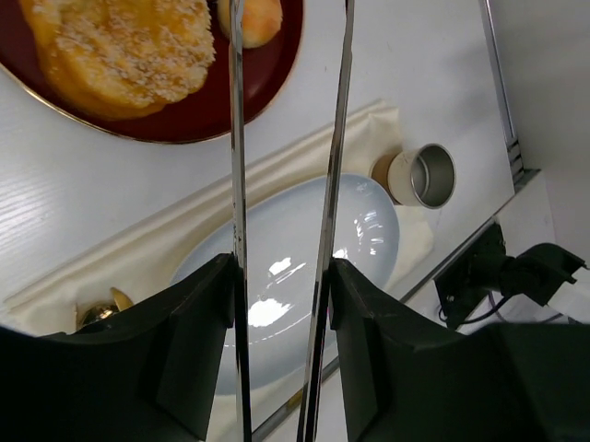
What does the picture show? A gripper with two long metal prongs is held over a white table with a plate of food, an empty oval plate and a small metal cup.
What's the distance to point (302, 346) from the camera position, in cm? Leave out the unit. 42.4
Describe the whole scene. A black gripper with two long, shiny metal prongs reaches over a white table. Below it, a pale blue oval plate rests on a cream cloth, with a small metal cup to its right and a dark red plate of food at the top left. Beyond the table's edge on the right are a dark object and some cables.
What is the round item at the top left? It is a dark red plate holding orange-yellow food with a pale, crumbly topping.
